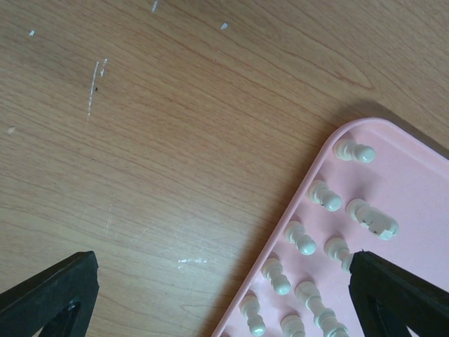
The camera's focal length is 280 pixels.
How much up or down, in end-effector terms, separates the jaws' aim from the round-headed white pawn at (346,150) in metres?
0.008 metres up.
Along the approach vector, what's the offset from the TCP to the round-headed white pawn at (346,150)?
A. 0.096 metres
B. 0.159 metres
A
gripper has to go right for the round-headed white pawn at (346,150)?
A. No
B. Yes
B
